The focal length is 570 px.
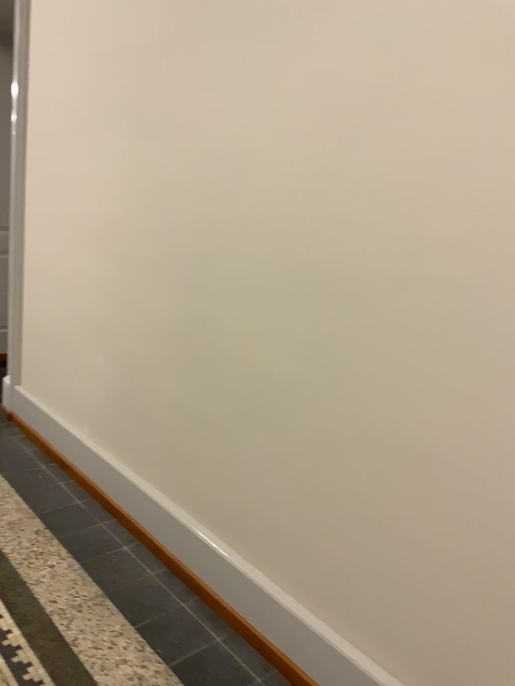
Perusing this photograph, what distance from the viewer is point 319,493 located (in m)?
1.68

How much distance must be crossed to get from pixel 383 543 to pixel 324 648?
398mm

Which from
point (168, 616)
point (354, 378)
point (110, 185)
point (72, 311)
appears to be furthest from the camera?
point (72, 311)

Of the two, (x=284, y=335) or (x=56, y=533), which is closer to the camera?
(x=284, y=335)

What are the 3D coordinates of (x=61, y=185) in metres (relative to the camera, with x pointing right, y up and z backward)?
(-0.97, 0.75, -2.82)

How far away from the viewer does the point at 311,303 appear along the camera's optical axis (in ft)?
5.42

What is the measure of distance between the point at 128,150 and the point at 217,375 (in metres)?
1.03

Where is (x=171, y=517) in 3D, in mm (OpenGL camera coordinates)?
(-329, -705, -2205)

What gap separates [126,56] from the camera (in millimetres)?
2287

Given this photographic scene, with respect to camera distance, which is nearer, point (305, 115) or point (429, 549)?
point (429, 549)

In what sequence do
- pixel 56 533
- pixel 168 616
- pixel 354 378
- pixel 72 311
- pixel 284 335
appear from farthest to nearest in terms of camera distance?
pixel 72 311, pixel 56 533, pixel 168 616, pixel 284 335, pixel 354 378

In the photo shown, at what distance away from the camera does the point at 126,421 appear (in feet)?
8.17

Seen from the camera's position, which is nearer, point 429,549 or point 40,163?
point 429,549

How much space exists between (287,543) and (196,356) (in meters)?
0.72

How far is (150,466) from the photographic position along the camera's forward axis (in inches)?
93.3

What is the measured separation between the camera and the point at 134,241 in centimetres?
235

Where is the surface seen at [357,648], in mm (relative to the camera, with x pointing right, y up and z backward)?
(281, -878, -1595)

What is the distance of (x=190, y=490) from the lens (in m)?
2.17

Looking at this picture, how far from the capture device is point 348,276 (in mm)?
1546

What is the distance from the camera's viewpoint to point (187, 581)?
6.90 ft

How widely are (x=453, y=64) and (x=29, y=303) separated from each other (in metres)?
2.67

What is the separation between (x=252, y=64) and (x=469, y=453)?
4.26 ft

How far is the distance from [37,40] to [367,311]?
2.49 metres
